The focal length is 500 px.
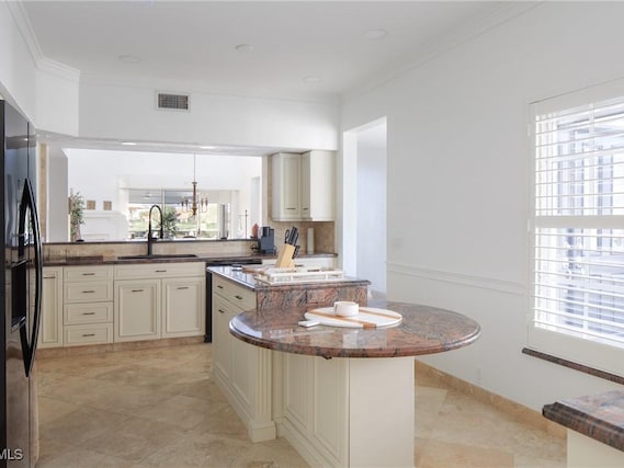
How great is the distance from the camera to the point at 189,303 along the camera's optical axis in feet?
16.3

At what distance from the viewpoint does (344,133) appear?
5.49 meters

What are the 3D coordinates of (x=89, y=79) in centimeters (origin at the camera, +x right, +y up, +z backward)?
(-208, 145, -463)

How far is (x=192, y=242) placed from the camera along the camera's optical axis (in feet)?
18.6

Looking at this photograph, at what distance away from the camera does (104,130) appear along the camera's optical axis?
15.4 feet

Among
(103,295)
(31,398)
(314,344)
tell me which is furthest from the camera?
(103,295)

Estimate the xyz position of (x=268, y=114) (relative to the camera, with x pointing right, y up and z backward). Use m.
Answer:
(-0.47, 1.28, -5.34)

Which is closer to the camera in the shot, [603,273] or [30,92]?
[603,273]

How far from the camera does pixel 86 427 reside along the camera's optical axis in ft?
9.86

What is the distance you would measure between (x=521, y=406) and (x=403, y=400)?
4.28ft

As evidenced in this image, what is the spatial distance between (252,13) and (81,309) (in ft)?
10.1

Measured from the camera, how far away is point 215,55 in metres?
4.14

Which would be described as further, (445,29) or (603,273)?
(445,29)

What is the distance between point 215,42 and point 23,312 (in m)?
2.59

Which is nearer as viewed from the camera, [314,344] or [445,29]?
[314,344]

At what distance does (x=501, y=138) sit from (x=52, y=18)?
10.3 ft

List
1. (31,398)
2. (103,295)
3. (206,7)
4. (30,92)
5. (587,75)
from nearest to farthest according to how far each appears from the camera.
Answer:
(31,398) → (587,75) → (206,7) → (30,92) → (103,295)

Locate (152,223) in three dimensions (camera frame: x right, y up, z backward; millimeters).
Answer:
(-3408, 235, -10636)

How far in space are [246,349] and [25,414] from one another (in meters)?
1.21

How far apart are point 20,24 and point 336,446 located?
10.9 feet

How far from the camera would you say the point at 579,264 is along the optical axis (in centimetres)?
280

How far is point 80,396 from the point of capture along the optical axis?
3547mm

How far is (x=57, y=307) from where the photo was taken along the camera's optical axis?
4504 mm
